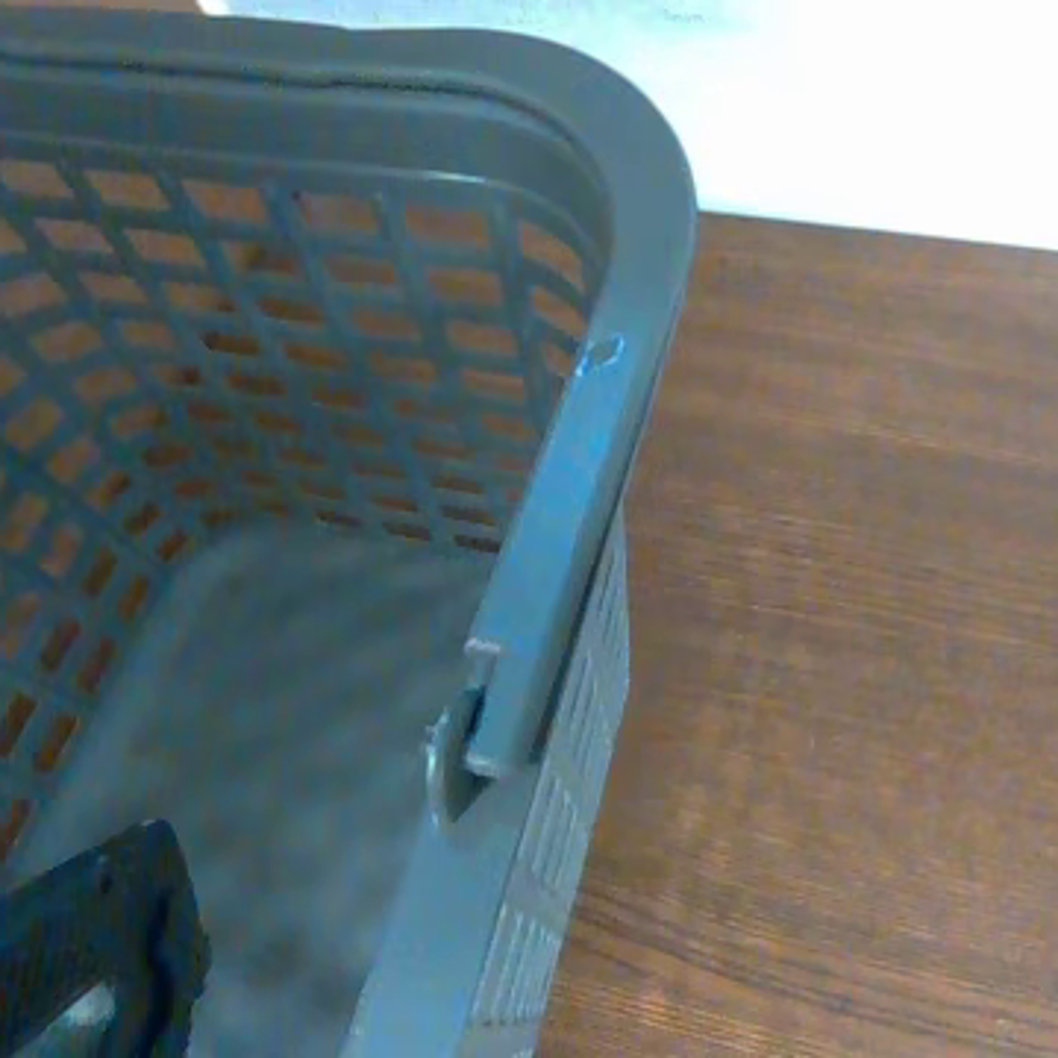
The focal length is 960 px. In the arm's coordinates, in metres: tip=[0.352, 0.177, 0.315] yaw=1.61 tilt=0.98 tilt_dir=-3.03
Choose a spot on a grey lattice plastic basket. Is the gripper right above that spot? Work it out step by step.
Grey lattice plastic basket: at (189, 280)
Where the gripper would land: (752, 1019)
Gap right in the image ~ -0.183 m
Gap up in the image ~ 0.223 m
Image right, in the arm's axes = (cos(yaw), sin(yaw)) = (cos(1.61), sin(1.61)) = (-0.039, 0.999)
Image up, in the arm's axes = (-sin(yaw), cos(yaw)) = (-0.999, -0.039)
Move = gap right * image right + gap up * image up = -0.183 * (-0.039, 0.999) + 0.223 * (-0.999, -0.039) = (-0.216, -0.192) m
Target = tip + move = (0.352, 0.177) + (-0.216, -0.192) = (0.136, -0.015) m
Distance to move = sqrt((-0.216)**2 + (-0.192)**2) = 0.289 m
Lined up (within 0.02 m)? 0.289 >= 0.02, so no
